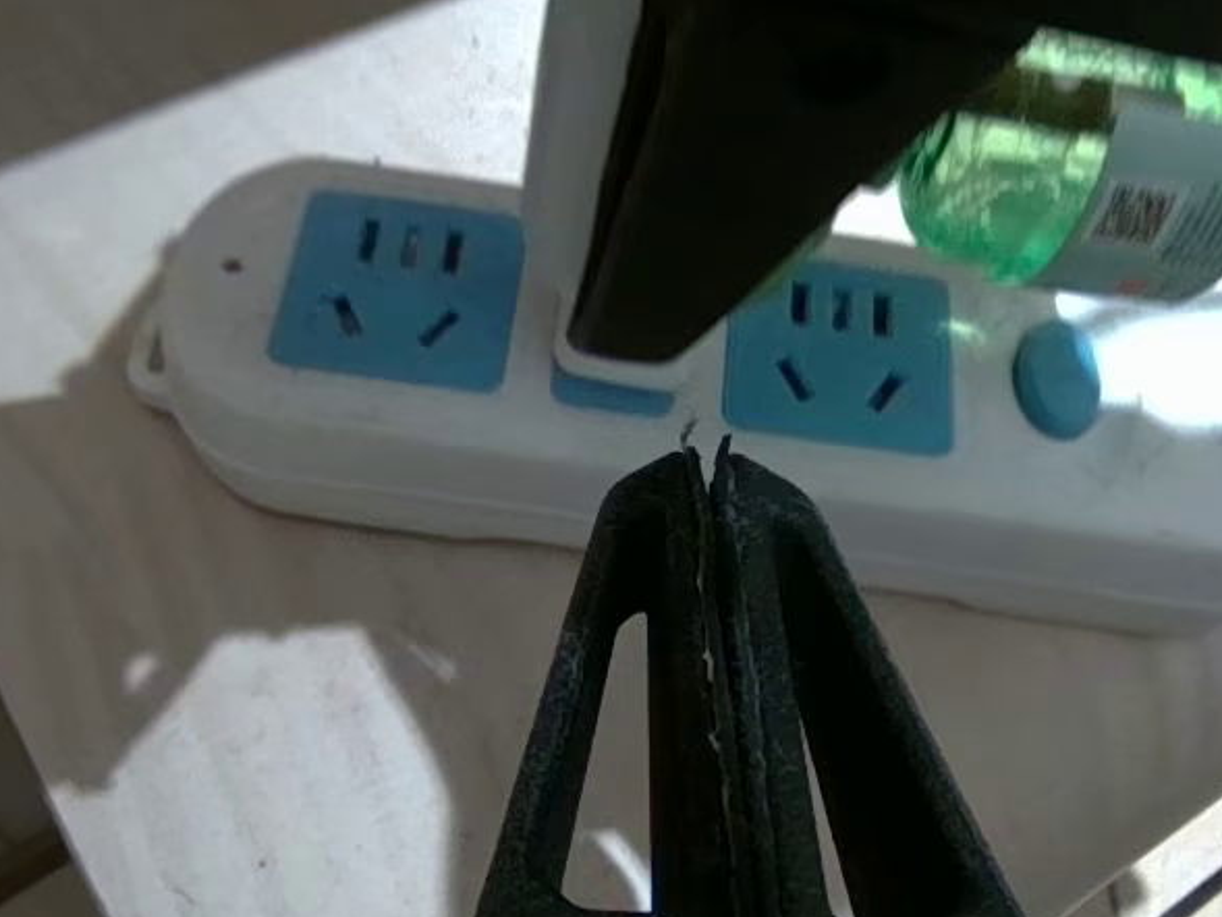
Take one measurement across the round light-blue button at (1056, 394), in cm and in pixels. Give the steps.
Real size ≈ 1.8 cm
Edge pixels: (1056, 322), (1056, 438)
Apparent size = 438 − 322 = 116 px
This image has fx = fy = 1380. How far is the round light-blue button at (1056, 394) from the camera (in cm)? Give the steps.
Depth = focal length × real size ÷ apparent size = 1380 × 1.8 ÷ 116 = 21.4 cm
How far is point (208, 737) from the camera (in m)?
0.220
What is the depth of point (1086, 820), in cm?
22.1
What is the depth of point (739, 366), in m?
0.204
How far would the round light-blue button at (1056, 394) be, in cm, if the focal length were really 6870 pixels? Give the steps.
Depth = focal length × real size ÷ apparent size = 6870 × 1.8 ÷ 116 = 106.6 cm
